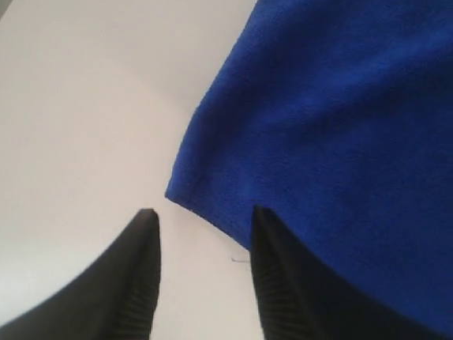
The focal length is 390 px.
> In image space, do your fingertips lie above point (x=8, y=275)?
Yes.
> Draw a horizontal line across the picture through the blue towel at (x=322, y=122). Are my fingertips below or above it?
In the picture, the fingertips are below the blue towel at (x=322, y=122).
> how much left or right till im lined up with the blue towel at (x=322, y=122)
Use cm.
The lateral move that lines the hand up with the blue towel at (x=322, y=122) is 6.1 cm to the right.
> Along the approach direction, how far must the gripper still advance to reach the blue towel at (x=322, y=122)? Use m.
The gripper's remaining advance to be level with the blue towel at (x=322, y=122) is 0.087 m.
